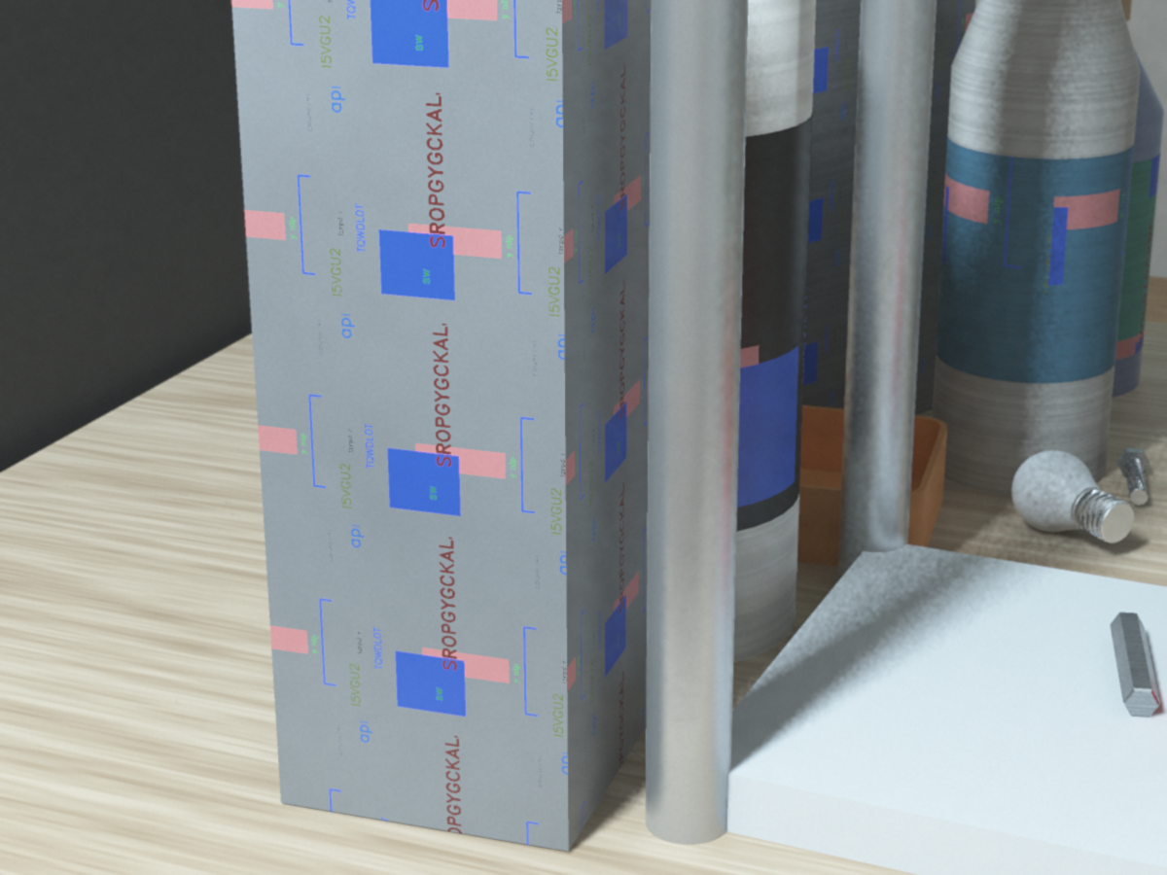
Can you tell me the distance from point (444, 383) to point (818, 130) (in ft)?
0.901

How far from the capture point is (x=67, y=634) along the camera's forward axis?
2.047ft

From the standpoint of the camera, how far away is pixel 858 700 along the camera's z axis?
549mm

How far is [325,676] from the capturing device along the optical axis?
515mm

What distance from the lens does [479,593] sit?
19.44 inches

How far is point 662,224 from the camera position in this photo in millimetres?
464

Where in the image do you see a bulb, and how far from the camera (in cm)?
[1068,498], 67.3 cm

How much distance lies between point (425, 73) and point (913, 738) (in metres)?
0.204

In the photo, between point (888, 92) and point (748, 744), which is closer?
point (748, 744)

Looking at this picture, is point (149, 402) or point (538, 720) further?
point (149, 402)

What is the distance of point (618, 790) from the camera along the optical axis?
0.538 metres

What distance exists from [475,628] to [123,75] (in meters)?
0.380

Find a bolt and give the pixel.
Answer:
(1135,473)

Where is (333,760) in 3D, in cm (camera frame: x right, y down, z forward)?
(-6.1, 7.8, 52.3)

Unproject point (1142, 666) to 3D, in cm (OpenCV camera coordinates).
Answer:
(14.2, 5.8, 54.9)

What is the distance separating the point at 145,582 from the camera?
65.7cm

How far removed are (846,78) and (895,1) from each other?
0.447 feet

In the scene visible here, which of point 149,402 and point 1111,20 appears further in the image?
point 149,402

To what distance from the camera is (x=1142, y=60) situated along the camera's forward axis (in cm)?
348.9
